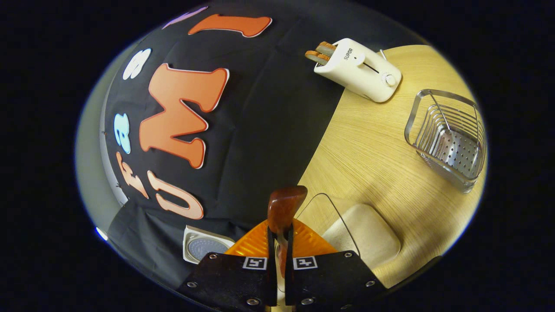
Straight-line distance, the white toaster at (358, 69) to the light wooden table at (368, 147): 0.195m.
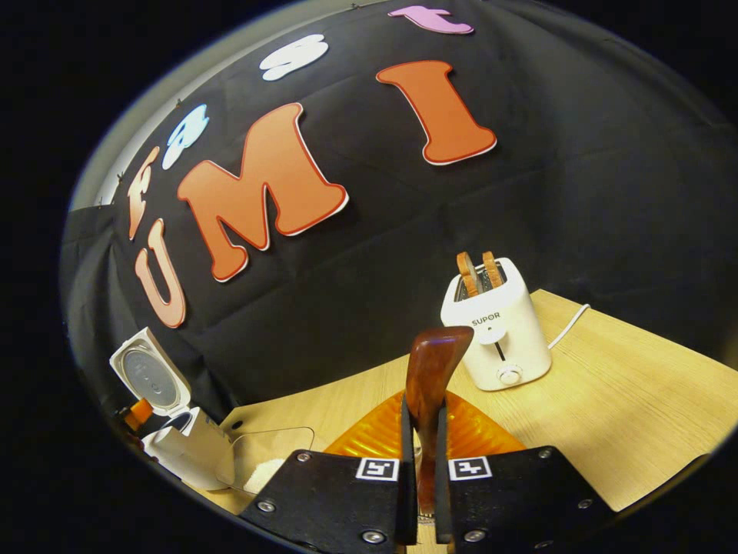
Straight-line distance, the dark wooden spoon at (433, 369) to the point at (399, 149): 0.432m.
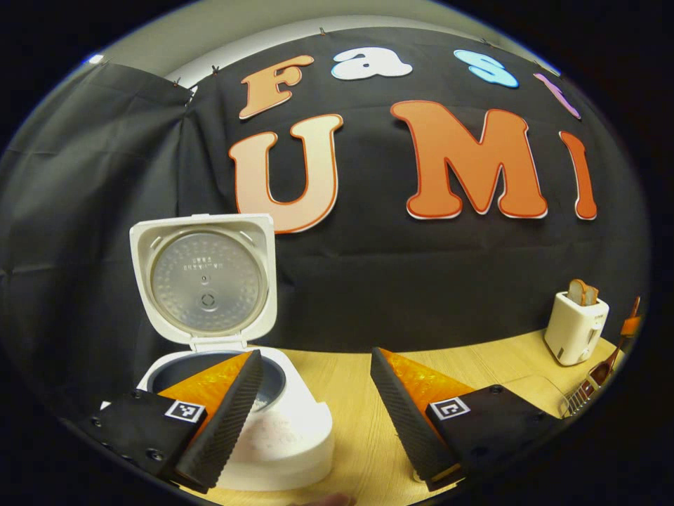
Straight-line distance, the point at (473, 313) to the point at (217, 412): 0.503m.
